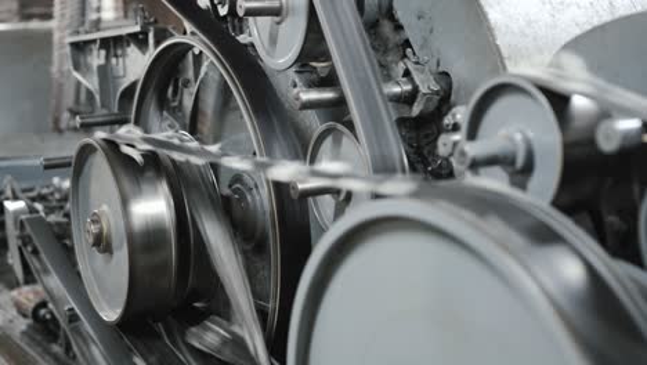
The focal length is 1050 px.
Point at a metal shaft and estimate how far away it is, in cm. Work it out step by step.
Location: (339, 98)
Opposite edges: (295, 100), (415, 89)
Size in the image = sqrt((415 - 295)**2 + (100 - 89)**2) = 121 px
Real size ~ 15.2 cm
Depth = focal length * real size / size in the image = 1050 * 15.2 / 121 = 131.9 cm
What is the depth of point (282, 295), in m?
1.386
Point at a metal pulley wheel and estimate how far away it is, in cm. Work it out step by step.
Location: (246, 129)
Opposite edges: (177, 4), (282, 356)
Size in the image = sqrt((282 - 177)**2 + (356 - 4)**2) = 367 px
Real size ~ 52.7 cm
Depth = focal length * real size / size in the image = 1050 * 52.7 / 367 = 150.8 cm
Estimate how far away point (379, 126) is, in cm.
119.7
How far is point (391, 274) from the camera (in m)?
1.059
